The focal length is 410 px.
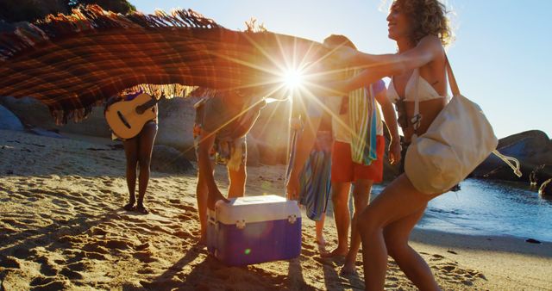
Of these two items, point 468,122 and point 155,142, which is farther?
point 155,142

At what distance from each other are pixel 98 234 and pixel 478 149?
3.13 meters

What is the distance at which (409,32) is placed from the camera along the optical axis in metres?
2.23

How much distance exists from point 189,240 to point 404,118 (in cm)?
245

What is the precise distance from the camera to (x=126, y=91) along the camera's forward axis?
8.05 feet

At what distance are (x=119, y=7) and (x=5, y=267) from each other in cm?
2681

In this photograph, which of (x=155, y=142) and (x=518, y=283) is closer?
(x=518, y=283)

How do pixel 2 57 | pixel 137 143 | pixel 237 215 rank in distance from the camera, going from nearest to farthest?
pixel 2 57 < pixel 237 215 < pixel 137 143

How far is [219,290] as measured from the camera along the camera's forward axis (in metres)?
2.76

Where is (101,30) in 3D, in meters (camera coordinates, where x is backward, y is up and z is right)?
(-1.88, 0.52, -0.79)

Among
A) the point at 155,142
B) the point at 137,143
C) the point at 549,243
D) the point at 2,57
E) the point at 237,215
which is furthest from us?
the point at 155,142

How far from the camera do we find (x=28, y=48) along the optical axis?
1867 mm

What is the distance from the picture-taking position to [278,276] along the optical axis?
125 inches

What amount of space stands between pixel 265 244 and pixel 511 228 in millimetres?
8438

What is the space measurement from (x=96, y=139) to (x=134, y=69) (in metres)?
12.6

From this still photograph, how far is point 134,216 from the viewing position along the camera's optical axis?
4488 mm

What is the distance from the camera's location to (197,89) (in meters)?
2.45

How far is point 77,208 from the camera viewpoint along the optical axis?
4.44 meters

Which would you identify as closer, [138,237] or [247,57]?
[247,57]

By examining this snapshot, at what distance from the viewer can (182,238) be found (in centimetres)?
395

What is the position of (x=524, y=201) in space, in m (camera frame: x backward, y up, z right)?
(-15.78, -2.15, 9.49)

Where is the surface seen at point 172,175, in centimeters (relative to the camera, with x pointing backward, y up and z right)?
(-899, -65, -224)

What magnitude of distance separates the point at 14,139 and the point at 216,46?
9417mm
